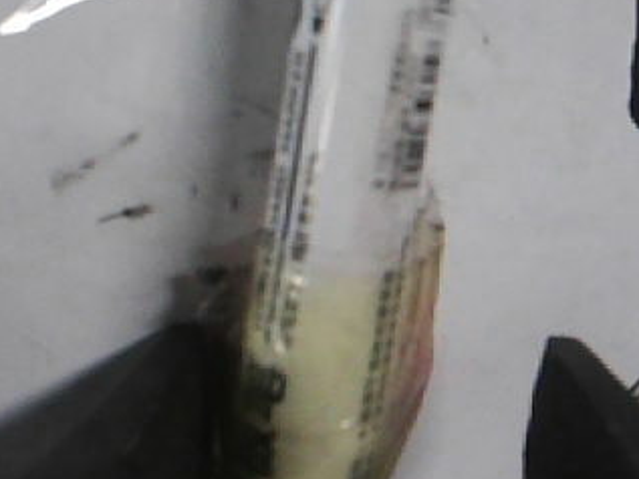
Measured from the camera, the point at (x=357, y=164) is 4.0 inches away.
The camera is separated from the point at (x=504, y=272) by 5.5 inches.
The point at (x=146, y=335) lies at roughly 4.6 inches from the camera.
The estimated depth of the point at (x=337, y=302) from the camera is 4.2 inches.
